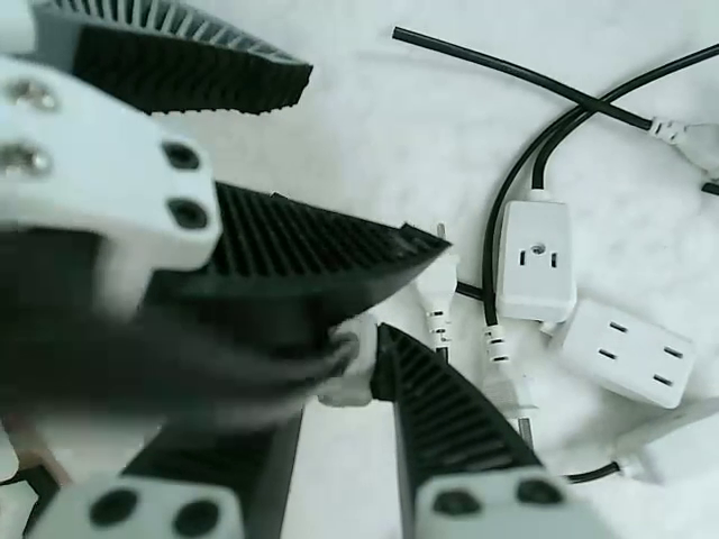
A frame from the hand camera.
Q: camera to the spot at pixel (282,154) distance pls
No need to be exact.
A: Approx. 25 centimeters.
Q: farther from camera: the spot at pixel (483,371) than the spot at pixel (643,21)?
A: No.
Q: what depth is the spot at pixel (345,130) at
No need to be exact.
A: Approx. 25 centimeters.
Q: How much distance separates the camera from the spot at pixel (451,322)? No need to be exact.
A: Approx. 22 centimeters.
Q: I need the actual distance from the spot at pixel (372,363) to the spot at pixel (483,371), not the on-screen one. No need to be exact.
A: Approx. 11 centimeters.
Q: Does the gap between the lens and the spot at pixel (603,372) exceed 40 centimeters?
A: No.
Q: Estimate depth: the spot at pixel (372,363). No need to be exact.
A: Approx. 12 centimeters.
